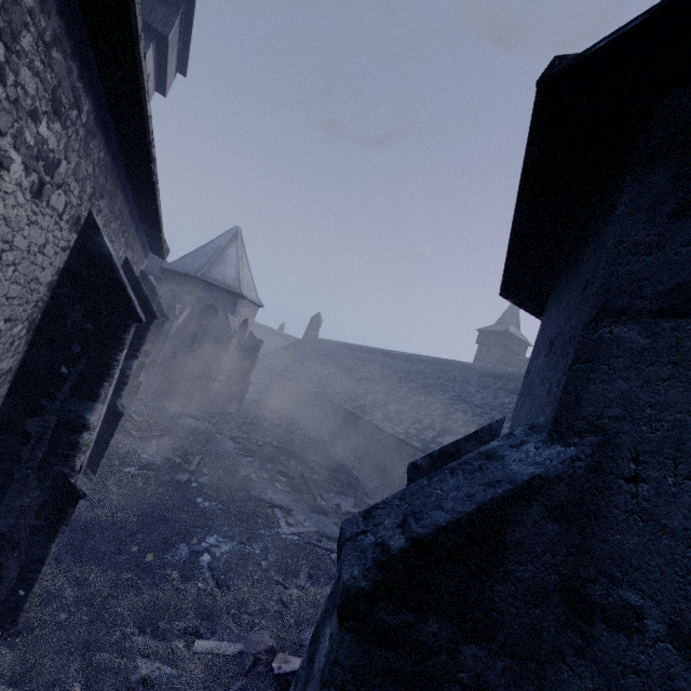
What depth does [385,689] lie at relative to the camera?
1.64m

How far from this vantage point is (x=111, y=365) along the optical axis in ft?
15.6

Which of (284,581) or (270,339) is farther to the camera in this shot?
(270,339)

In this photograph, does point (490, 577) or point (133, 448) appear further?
point (133, 448)

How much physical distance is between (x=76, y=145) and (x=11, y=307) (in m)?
1.72

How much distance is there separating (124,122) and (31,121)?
1686 millimetres

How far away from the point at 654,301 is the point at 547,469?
108cm

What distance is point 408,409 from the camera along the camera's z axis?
71.7 ft

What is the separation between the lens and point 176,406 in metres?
19.7

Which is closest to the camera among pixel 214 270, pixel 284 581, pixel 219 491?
pixel 284 581

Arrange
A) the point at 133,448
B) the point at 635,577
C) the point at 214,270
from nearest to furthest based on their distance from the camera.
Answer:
the point at 635,577, the point at 133,448, the point at 214,270

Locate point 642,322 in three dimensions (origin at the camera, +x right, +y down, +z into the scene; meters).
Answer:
(1.62, -0.13, 1.88)

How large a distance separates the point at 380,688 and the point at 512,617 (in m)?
0.72

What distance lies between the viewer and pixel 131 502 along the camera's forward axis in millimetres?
9094

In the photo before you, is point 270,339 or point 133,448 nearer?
point 133,448

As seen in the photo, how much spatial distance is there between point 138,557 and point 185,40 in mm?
17654

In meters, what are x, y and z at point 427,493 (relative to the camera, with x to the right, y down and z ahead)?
(0.50, 0.92, 2.13)

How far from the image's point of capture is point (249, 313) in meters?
23.3

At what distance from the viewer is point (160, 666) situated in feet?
16.3

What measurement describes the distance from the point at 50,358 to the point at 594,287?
5.86 metres

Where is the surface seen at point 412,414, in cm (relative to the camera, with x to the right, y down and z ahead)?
(414, 420, 2117)

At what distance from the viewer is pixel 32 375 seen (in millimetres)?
4391

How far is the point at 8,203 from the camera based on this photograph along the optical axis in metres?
2.66
